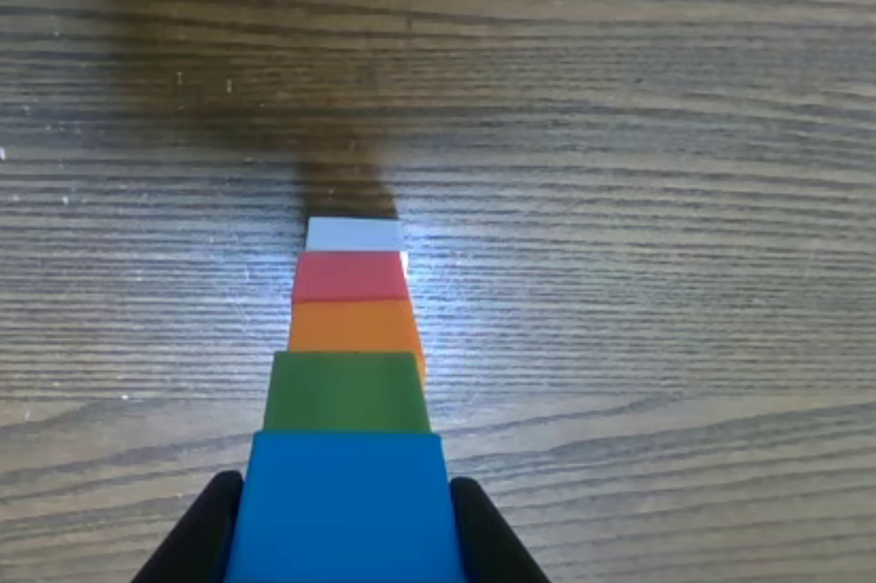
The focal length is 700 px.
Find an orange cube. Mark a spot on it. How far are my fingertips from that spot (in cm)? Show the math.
Where the fingertips would meet: pixel (343, 515), depth ≈ 9.9 cm
Orange cube: pixel (337, 326), depth ≈ 13.7 cm
Ahead = object depth − fingertip depth = 13.7 − 9.9 = 3.8 cm
Right of the fingertips ≈ -0.1 cm
Down from the fingertips ≈ -2.6 cm
Total distance = √(ahead² + right² + down²) = √(3.8² + (-0.1)² + (-2.6)²) = 4.6 cm
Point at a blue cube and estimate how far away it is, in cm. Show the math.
Pixel: (347, 581)
Edge pixels: (230, 554), (458, 554)
Span in the image = 458 − 230 = 228 px
Actual span ≈ 2.4 cm
Distance from the camera = focal length × actual span ÷ span in the image = 700 × 2.4 ÷ 228 = 7.4 cm
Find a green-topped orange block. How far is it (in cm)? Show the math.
Pixel: (337, 390)
Edge pixels: (271, 391), (422, 391)
Span in the image = 422 − 271 = 151 px
Actual span ≈ 2.4 cm
Distance from the camera = focal length × actual span ÷ span in the image = 700 × 2.4 ÷ 151 = 11.1 cm
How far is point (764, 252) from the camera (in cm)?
20.4
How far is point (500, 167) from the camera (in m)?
0.193
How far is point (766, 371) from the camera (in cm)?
21.9
